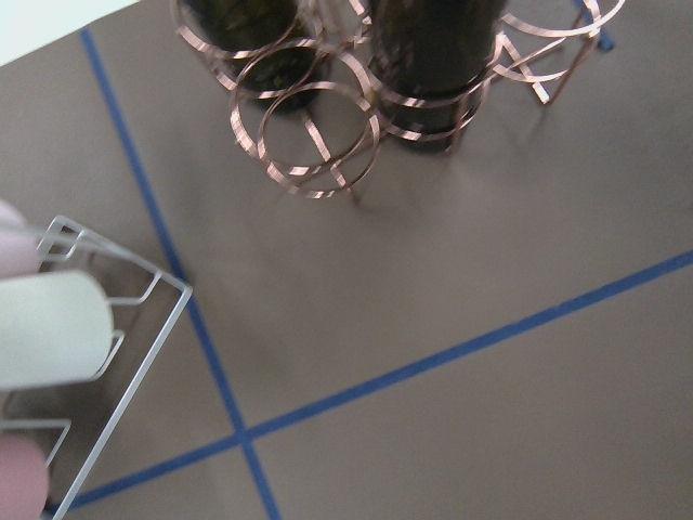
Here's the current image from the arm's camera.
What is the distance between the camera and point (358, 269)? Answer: ~408 millimetres
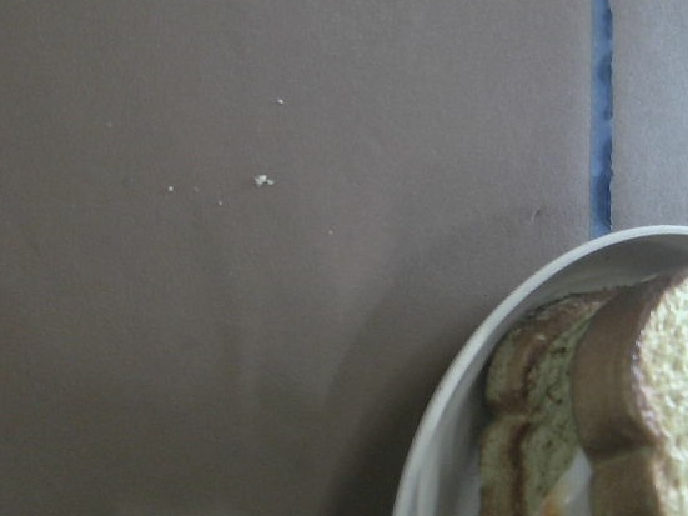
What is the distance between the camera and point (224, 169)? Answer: ~162 millimetres
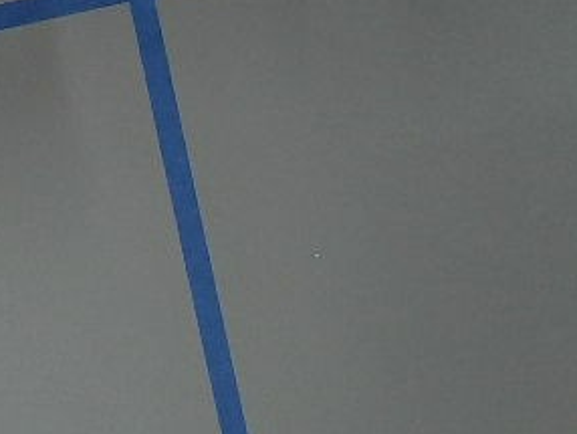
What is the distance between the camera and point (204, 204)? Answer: ~366 millimetres
